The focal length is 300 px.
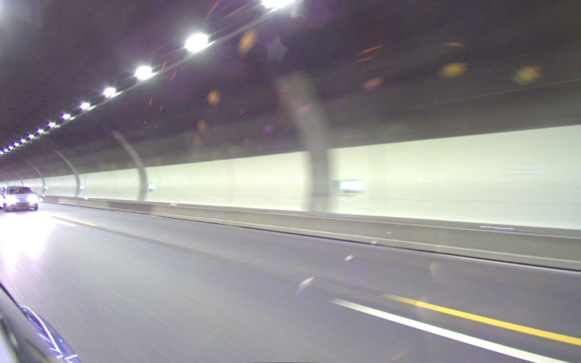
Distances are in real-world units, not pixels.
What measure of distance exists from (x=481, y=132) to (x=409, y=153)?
2.49 meters

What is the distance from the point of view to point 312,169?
49.5ft

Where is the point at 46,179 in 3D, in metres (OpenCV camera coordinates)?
(-41.19, -0.10, 51.82)

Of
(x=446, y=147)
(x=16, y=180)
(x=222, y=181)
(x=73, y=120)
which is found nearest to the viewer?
(x=446, y=147)

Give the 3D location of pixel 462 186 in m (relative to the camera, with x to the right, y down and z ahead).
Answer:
(6.28, 0.19, 10.76)

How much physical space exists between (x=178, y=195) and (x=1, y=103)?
15665 mm

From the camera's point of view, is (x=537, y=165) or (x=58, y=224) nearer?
(x=537, y=165)

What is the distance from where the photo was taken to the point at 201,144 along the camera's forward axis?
787 inches

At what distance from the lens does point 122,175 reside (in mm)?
30569

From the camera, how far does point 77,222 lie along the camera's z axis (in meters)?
13.3

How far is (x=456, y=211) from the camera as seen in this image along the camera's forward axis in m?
10.7

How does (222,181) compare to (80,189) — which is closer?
(222,181)

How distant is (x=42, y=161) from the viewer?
45403 millimetres

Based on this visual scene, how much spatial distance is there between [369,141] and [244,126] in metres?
7.12

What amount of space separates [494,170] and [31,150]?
53548mm

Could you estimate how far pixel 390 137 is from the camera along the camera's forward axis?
1211cm

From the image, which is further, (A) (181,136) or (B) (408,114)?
(A) (181,136)

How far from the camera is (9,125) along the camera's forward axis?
3206 centimetres

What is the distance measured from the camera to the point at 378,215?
41.5ft

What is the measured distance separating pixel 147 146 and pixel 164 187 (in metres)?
3.47

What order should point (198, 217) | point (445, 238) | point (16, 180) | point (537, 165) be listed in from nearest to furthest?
1. point (445, 238)
2. point (537, 165)
3. point (198, 217)
4. point (16, 180)

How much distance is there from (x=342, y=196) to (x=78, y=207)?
19.9 m

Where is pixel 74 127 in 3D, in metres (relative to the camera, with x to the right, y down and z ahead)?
(-19.59, -4.78, 27.97)
